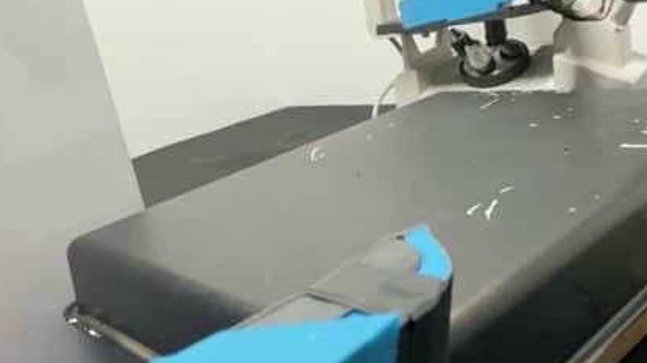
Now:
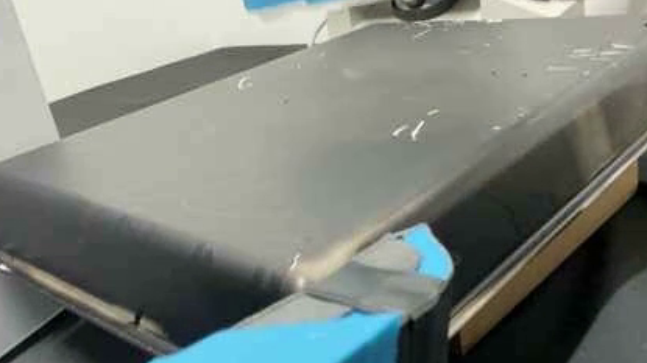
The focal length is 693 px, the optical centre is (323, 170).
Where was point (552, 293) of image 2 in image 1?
out of view
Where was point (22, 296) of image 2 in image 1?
[108, 360]
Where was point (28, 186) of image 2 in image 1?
[119, 256]
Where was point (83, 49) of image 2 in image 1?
[158, 110]
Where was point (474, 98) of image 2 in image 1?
[547, 176]
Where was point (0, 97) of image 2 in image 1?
[94, 170]
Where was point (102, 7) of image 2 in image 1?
[177, 70]
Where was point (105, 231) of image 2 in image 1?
[191, 304]
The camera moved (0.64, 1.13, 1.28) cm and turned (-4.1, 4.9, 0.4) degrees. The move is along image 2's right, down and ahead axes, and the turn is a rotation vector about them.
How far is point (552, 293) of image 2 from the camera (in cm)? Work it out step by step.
Same point in image 1: out of view, so can't triangulate
Depth ≈ 34.2 cm
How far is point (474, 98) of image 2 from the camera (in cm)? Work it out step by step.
Same point in image 1: (547, 176)
Lens distortion: small
Corrected for the turn = (547, 176) rotated by (4.1, -4.9, -0.4) degrees = (483, 125)
Shift in y = 125 - 98 = 27 px
Pixels from centre = 125 - 170 = -45 px
Depth = (focal length · move down - pixels from centre · move ahead) / shift = (693 · 1.13 - (-45) · 1.28) / 27 = (783.09 - (-57.6)) / 27 = 840.69 / 27 = 31.1 cm
